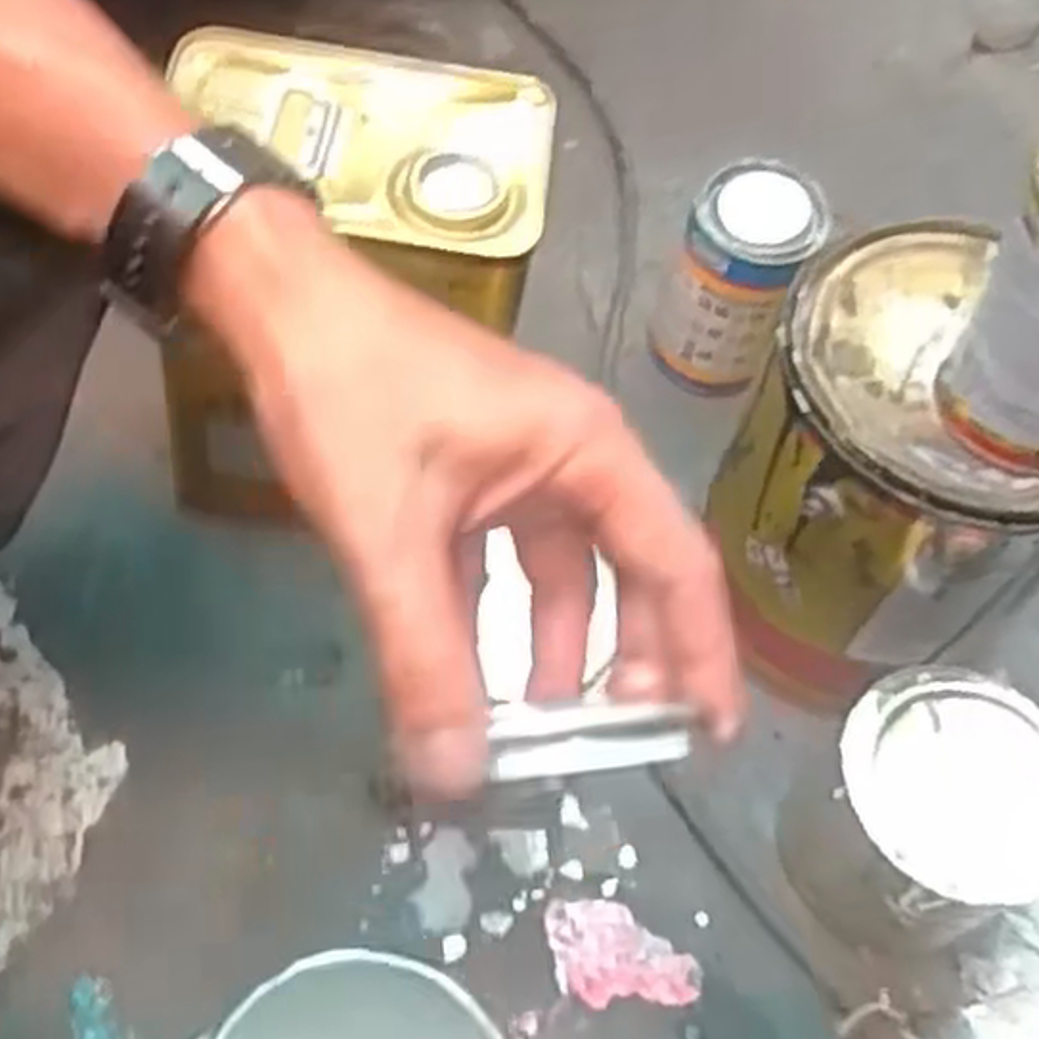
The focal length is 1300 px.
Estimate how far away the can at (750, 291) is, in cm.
75.7
